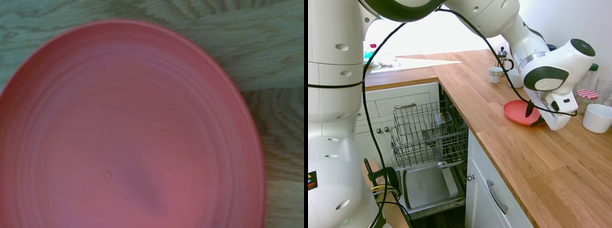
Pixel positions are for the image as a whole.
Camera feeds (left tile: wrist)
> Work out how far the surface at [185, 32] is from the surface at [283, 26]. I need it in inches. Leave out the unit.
2.3
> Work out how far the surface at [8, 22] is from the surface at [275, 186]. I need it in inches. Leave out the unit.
9.5
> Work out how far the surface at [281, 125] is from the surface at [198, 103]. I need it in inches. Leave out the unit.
1.9
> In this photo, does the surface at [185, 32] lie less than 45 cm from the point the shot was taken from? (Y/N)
Y
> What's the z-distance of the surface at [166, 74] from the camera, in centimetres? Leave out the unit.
18.4
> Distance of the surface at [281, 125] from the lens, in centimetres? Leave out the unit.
16.6
